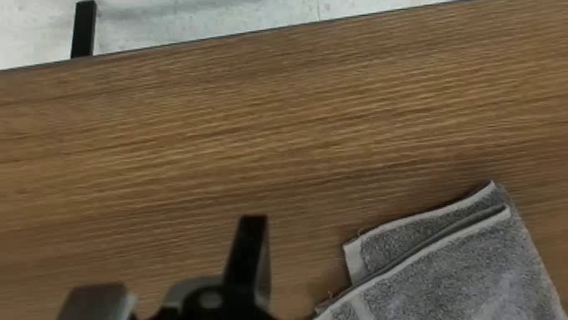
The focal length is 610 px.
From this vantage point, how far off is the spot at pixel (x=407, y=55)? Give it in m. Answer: 0.437 meters
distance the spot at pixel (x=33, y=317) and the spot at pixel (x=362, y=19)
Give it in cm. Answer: 32.2 centimeters
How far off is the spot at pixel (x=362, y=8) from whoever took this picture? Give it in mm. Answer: 1092 millimeters
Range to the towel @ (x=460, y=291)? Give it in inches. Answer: 18.2 inches
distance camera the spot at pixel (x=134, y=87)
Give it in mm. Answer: 432 millimeters
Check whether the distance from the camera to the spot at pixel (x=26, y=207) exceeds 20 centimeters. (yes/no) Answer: Yes
